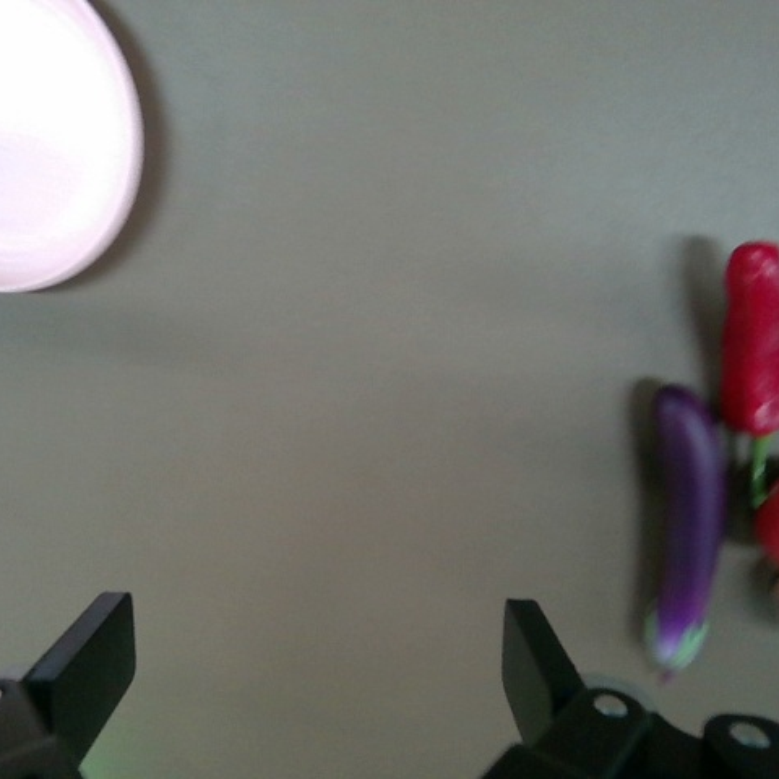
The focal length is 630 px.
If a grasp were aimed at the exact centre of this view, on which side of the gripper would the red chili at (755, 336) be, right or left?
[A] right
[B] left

[A]

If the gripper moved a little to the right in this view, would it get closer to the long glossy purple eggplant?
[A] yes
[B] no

[A]

